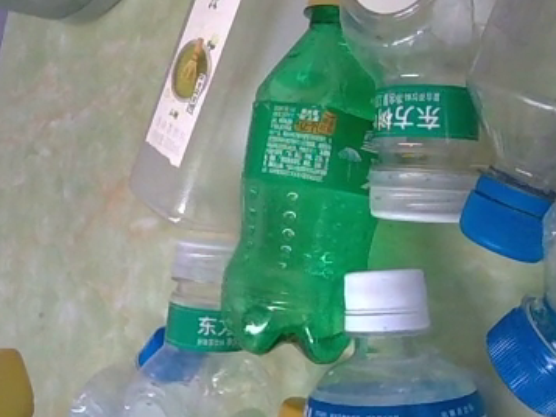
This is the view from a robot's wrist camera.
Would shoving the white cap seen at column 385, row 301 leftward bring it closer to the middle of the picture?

Yes

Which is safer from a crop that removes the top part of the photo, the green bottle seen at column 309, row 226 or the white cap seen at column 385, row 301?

The white cap

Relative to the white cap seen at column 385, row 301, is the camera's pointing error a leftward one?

Yes

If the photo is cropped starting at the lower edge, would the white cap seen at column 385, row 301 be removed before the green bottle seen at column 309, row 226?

Yes

